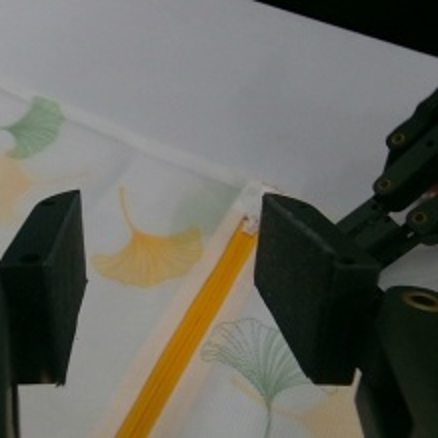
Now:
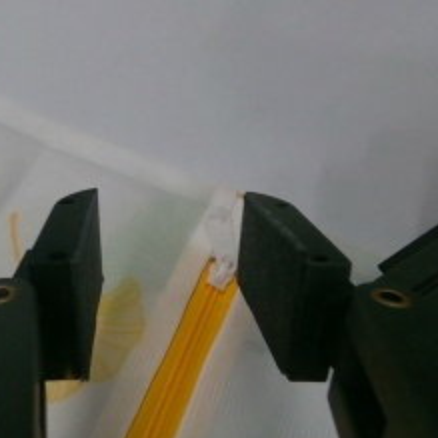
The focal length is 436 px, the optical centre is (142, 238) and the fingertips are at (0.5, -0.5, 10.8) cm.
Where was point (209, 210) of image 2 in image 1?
[244, 190]
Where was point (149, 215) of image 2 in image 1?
[204, 192]
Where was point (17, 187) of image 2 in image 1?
[123, 173]
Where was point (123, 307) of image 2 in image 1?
[188, 241]
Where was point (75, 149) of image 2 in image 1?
[158, 153]
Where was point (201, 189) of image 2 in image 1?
[237, 179]
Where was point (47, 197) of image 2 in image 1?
[141, 179]
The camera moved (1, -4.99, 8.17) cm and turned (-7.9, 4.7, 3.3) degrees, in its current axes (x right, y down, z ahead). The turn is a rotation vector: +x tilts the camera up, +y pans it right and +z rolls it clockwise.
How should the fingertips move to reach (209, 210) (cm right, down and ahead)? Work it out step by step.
Same point in image 1: (244, 190)
Lens distortion: small
Corrected for the turn = (244, 190) rotated by (7.9, -4.7, -3.3) degrees = (204, 124)
Disparity in y = 124 - 210 = -86 px
Pixels from centre = 124 - 238 = -114 px
Depth = (focal length * move down - pixels from centre * move ahead) / disparity = (436 * (-4.99) - (-114) * 8.17) / (-86) = (-2175.64 - (-931.38)) / (-86) = -1244.26 / (-86) = 14.5 cm
Right of the camera = (x - centre x) * depth / focal length = (209 - 142) * 14.5 / 436 = 2.2 cm
Down from the camera = (y - centre y) * depth / focal length = (210 - 238) * 14.5 / 436 = -0.9 cm
Offset = (right, down, depth) - fingertips = (2.2, -0.9, 14.5) - (0.5, -0.5, 10.8) = (1.7, -0.4, 3.7) cm
Is that point where the fingertips would close? no
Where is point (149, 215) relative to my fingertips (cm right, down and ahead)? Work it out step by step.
Same point in image 1: (204, 192)
Lens distortion: small
Corrected for the turn = (204, 192) rotated by (7.9, -4.7, -3.3) degrees = (164, 128)
Disparity in y = 128 - 215 = -87 px
Pixels from centre = 128 - 238 = -110 px
Depth = (focal length * move down - pixels from centre * move ahead) / disparity = (436 * (-4.99) - (-110) * 8.17) / (-87) = (-2175.64 - (-898.7)) / (-87) = -1276.94 / (-87) = 14.7 cm
Right of the camera = (x - centre x) * depth / focal length = (149 - 142) * 14.7 / 436 = 0.2 cm
Down from the camera = (y - centre y) * depth / focal length = (215 - 238) * 14.7 / 436 = -0.8 cm
Offset = (right, down, depth) - fingertips = (0.2, -0.8, 14.7) - (0.5, -0.5, 10.8) = (-0.3, -0.3, 3.9) cm
Is that point where the fingertips would close? no
